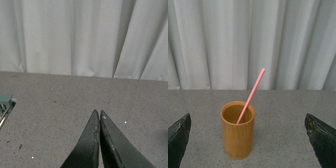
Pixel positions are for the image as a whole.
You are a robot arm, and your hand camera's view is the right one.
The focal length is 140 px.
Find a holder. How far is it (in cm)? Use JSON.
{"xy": [237, 130], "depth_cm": 30.0}
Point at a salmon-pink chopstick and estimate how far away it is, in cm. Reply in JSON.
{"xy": [251, 96], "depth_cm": 33.6}
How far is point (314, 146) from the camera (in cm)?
8.9
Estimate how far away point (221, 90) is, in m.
0.634
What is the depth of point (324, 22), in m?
0.526
